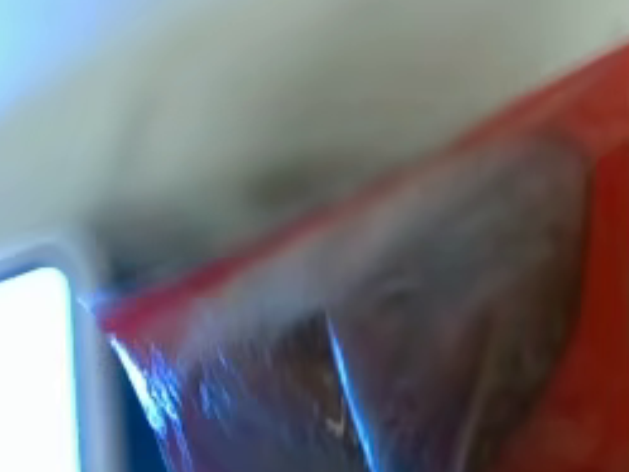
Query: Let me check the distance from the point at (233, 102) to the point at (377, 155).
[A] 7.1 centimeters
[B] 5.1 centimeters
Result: B
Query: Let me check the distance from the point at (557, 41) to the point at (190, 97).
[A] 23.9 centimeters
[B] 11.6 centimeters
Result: B
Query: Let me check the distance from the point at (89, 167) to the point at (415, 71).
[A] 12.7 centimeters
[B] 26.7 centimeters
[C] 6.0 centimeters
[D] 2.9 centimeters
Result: A
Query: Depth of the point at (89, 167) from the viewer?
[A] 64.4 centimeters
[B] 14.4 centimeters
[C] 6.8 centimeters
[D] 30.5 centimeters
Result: D
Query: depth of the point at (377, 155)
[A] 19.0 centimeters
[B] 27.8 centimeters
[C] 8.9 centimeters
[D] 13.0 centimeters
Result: B
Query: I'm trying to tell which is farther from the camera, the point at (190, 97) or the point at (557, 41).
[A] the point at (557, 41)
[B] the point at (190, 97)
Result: B
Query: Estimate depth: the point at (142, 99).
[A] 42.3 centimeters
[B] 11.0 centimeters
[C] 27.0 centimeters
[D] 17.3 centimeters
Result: C
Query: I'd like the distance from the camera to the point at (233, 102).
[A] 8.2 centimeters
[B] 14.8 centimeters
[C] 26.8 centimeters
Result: C
